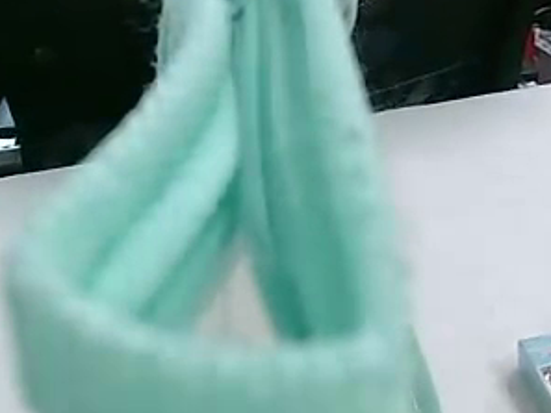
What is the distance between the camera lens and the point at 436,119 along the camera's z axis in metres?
0.54

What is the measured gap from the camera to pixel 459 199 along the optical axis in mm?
461

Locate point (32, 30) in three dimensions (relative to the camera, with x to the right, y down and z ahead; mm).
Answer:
(-189, -137, 653)

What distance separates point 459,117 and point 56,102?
35.0 cm

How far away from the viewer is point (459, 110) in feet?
1.79

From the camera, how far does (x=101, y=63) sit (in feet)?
2.23

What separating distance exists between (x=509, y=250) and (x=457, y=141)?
0.11 metres

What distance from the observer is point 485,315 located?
1.256 ft

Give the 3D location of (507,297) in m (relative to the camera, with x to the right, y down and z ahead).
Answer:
(0.109, 0.043, 0.392)

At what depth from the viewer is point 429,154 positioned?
50.3cm

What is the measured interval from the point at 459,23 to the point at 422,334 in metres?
0.41

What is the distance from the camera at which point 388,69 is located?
72.9 cm

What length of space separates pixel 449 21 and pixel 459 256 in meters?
0.34

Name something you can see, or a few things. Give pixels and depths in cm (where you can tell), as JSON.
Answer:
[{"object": "mint-green pouch", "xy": [242, 282]}, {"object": "small eraser", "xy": [550, 375], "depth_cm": 33.0}]

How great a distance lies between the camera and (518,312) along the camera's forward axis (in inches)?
15.09
